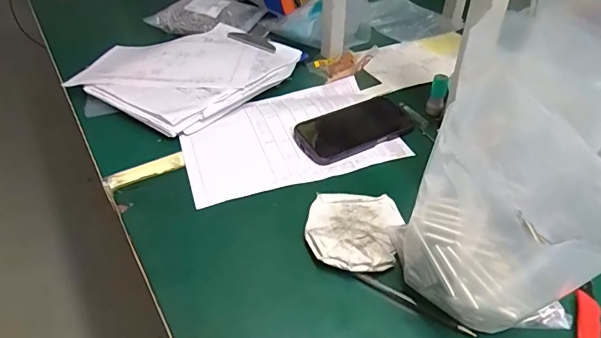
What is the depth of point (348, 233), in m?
0.459
